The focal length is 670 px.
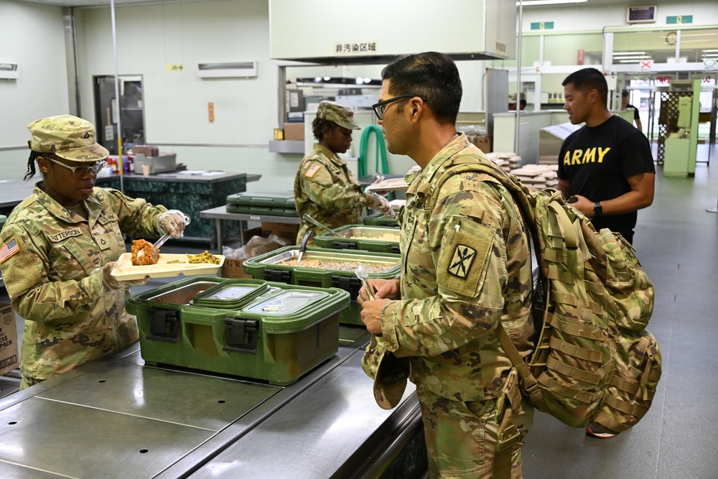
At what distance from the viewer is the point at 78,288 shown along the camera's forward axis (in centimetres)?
211

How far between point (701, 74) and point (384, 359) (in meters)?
15.6

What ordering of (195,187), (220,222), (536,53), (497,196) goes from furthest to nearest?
(536,53) > (195,187) > (220,222) > (497,196)

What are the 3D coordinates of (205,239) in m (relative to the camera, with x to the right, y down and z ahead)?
(-1.79, 0.00, 7.84)

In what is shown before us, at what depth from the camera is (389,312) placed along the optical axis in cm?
157

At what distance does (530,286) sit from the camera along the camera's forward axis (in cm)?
164

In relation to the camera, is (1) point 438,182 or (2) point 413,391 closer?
(1) point 438,182

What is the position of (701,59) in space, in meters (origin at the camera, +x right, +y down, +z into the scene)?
(6.93, -3.65, 13.57)

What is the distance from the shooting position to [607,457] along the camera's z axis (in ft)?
10.8

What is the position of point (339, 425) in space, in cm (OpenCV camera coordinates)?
(-5, 49, 177)

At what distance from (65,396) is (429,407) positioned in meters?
1.04

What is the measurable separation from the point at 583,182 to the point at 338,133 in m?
1.49

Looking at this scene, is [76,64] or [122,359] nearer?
[122,359]

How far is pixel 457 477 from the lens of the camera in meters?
1.68

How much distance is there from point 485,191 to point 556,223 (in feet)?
0.78

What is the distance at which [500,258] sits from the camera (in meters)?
1.45

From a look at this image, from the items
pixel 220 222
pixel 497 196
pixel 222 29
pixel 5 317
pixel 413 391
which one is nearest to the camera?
pixel 497 196

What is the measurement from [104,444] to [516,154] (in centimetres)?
478

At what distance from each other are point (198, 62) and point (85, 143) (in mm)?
8606

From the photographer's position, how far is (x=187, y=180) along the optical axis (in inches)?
300

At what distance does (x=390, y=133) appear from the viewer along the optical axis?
1677mm

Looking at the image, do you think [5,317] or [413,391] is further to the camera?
[5,317]

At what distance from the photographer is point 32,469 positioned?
1.51 metres
